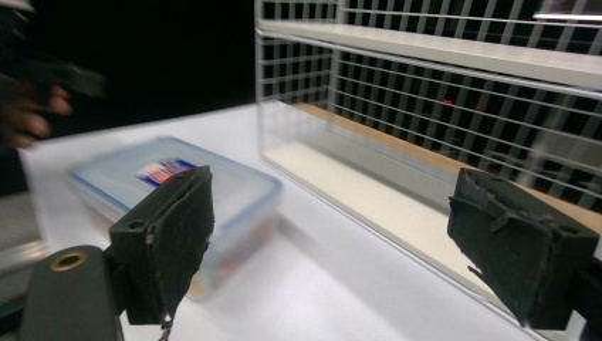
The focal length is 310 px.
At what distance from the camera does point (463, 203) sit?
0.087 m

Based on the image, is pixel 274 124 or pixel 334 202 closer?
pixel 334 202

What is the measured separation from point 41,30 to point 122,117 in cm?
19.3

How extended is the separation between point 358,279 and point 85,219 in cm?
29.9

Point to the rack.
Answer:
(440, 107)

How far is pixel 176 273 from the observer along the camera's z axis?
7.3cm

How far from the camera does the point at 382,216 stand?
354 mm

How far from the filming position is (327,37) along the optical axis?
1.044 feet

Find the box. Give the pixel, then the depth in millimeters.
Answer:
(125, 166), 317 millimeters

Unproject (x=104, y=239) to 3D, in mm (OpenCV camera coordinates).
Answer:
(-200, 71, 312)

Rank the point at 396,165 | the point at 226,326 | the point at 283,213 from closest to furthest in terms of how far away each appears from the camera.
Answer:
the point at 226,326
the point at 283,213
the point at 396,165

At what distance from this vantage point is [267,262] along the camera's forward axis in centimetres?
30.0

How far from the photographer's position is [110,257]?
6.4 cm

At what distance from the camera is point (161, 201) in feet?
0.238

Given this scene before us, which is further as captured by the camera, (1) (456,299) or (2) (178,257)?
(1) (456,299)

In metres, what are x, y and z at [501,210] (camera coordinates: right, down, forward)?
(0.047, 0.010, 0.072)

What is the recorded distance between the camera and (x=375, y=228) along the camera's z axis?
0.345 meters

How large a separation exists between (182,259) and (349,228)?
29.5 cm

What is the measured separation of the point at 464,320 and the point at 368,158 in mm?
270
